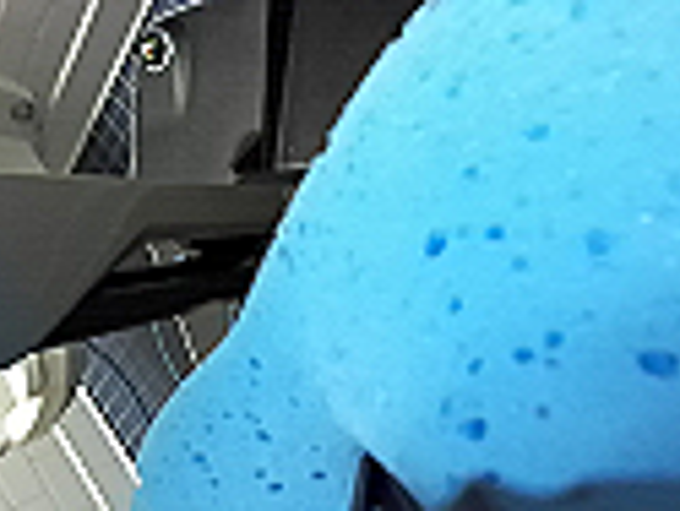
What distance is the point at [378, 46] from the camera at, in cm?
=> 52.0
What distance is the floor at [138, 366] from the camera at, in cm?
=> 110.5
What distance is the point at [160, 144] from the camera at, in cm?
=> 62.9
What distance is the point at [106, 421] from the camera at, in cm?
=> 119.2
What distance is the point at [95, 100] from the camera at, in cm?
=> 110.7
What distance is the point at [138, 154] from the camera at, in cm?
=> 64.8
